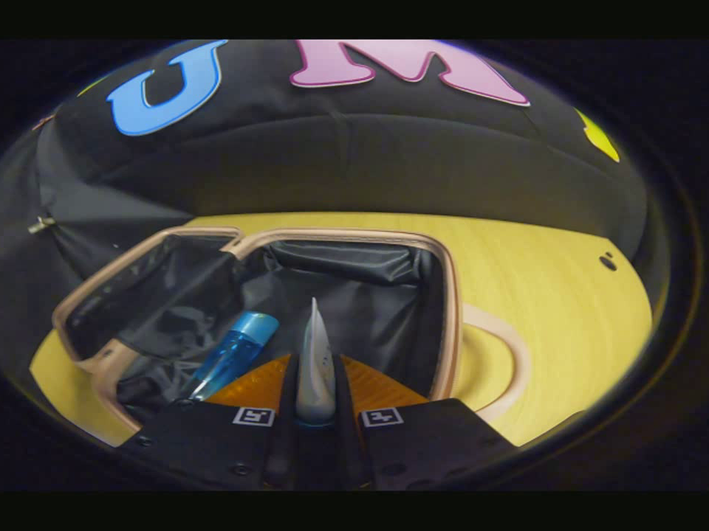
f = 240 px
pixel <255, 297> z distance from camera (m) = 0.24
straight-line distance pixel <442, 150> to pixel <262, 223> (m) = 0.39
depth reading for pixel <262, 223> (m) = 0.46
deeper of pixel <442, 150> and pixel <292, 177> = pixel <292, 177>
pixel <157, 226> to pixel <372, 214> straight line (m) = 0.50
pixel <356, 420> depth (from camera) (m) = 0.07
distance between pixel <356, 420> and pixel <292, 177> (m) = 0.45
